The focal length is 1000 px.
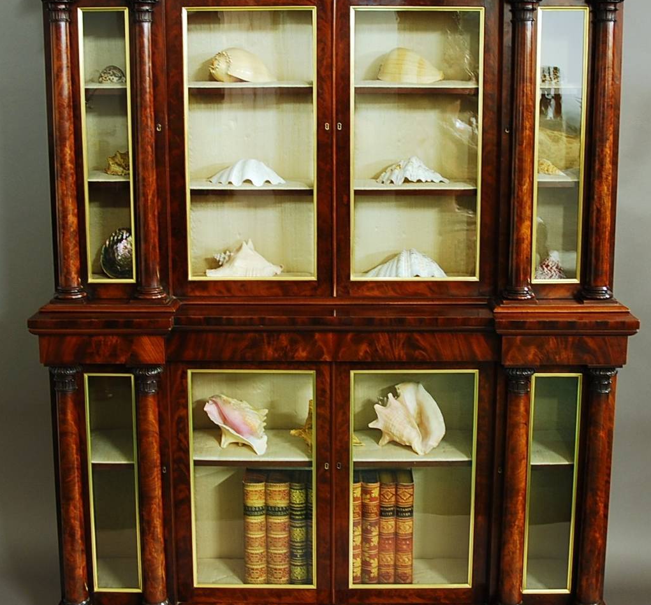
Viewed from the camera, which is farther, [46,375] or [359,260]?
[46,375]

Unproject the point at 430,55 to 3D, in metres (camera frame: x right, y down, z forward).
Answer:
(0.33, -0.79, 3.19)

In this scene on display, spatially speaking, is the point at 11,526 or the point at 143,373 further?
the point at 11,526

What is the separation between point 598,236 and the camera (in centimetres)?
314

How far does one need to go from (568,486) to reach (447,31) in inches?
60.0

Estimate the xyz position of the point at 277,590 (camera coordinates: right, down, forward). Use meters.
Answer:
(-0.16, 0.97, 3.40)

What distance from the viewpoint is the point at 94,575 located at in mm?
3367

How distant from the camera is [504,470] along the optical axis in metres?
3.26

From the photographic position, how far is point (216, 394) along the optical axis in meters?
3.34

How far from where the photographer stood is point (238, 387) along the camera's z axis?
132 inches

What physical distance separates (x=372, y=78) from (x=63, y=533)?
1.79 m

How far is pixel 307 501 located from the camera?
337cm

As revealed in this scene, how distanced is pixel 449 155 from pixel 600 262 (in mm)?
586

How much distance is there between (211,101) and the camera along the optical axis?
3203mm

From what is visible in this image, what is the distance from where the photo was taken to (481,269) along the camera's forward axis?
3.23 meters

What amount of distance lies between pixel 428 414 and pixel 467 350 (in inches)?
10.9

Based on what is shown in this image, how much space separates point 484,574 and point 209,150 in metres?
1.68

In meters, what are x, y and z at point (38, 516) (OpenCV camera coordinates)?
(-1.15, 0.86, 4.04)

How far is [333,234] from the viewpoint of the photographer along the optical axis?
321 centimetres

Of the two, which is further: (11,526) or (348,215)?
(11,526)

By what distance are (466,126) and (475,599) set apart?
5.18ft
